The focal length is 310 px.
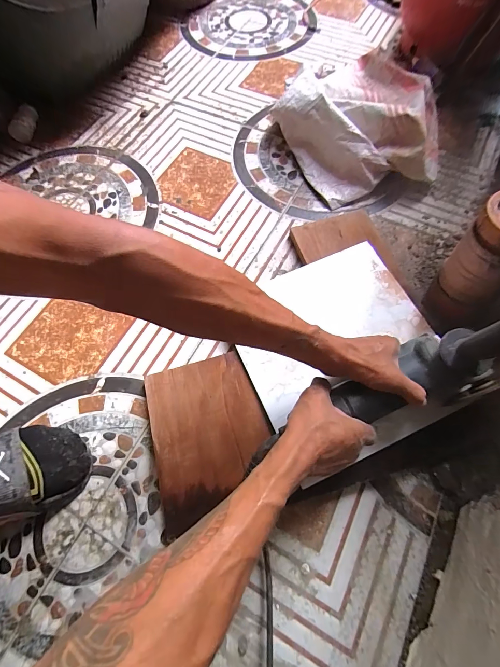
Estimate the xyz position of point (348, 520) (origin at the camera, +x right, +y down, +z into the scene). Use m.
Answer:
(0.128, 0.243, 0.412)

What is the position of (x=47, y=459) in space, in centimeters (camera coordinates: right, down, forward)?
(-26.3, 16.4, 40.6)

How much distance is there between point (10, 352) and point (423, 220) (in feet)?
2.543

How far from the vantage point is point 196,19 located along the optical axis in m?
0.841

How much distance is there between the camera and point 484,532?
0.346 metres

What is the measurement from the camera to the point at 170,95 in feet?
2.427

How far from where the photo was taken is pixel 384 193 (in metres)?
0.619

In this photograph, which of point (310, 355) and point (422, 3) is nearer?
point (310, 355)

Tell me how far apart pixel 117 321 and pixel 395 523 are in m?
0.504

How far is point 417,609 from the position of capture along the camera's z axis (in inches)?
14.77

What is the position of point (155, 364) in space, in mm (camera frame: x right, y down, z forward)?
(-151, 49, 498)

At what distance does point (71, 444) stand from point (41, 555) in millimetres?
137

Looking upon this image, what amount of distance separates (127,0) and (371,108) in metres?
0.564

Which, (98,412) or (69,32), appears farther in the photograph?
(69,32)

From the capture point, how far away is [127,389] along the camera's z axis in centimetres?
48.3

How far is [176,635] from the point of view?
0.185 m

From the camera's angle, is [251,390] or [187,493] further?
[251,390]

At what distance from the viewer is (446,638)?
1.097 ft

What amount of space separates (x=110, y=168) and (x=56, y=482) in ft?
1.970

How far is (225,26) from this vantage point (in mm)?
832

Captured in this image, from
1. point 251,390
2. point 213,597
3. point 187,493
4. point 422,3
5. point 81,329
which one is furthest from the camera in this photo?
point 422,3

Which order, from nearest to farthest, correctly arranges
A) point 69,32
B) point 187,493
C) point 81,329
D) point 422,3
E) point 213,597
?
point 213,597, point 187,493, point 81,329, point 69,32, point 422,3

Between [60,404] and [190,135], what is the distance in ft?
2.024
